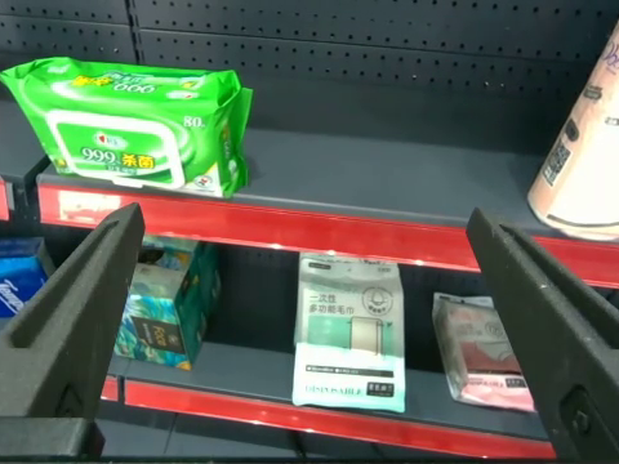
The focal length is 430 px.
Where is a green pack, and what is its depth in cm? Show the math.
Pixel: (138, 124)
Edges: (28, 118), (242, 135)
Span in pixels = √((242 - 28)² + (135 - 118)²) = 215 px
Physical span ≈ 17.3 cm
Depth = focal length × physical span / span in pixels = 430 × 17.3 / 215 = 34.6 cm
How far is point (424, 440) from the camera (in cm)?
63.1
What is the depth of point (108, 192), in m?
0.377
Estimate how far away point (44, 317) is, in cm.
8.8
